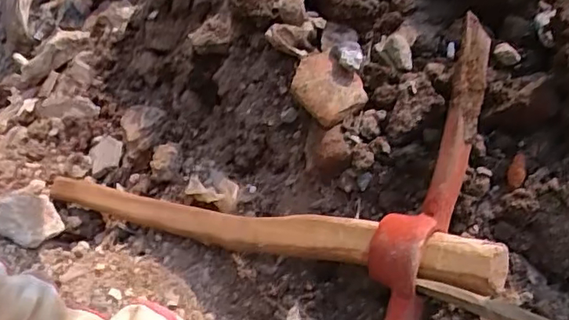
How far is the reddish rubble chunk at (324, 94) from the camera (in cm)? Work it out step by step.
Opposite edges: (301, 58), (354, 111)
Physical size ≈ 8.3 cm
Size in pixels = √((354 − 301)² + (111 − 58)²) = 75 px
Focal length ≈ 570 px
Depth = focal length × physical size ÷ size in pixels = 570 × 8.3 ÷ 75 = 63.1 cm
